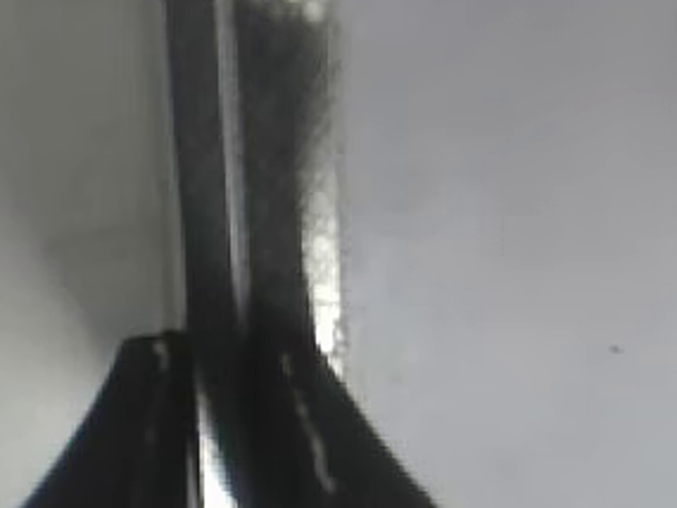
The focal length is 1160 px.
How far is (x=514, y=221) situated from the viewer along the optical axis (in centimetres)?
12.8

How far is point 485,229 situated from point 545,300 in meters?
0.01

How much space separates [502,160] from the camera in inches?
4.91

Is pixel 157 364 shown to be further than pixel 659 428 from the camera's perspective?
No

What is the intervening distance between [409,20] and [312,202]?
2.1cm

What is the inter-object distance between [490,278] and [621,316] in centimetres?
1.6

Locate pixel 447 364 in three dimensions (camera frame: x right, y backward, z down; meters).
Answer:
(0.012, -0.133, 0.012)

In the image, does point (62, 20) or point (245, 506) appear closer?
point (62, 20)

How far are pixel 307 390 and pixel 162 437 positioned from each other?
0.58 inches

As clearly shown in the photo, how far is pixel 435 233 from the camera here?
126 millimetres

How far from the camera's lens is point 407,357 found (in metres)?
0.13

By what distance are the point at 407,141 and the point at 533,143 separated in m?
0.01

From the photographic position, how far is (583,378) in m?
0.14

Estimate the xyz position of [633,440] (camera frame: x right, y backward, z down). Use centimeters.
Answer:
(3.3, -14.3, 2.1)

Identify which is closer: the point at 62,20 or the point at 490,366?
the point at 62,20

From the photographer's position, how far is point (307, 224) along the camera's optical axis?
119 millimetres

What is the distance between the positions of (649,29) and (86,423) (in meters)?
0.07

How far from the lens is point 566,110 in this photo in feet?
0.41

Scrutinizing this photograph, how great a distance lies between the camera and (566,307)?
0.438 ft

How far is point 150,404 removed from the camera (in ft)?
0.34

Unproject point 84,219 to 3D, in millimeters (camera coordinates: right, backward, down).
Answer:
(-26, -119, -3)
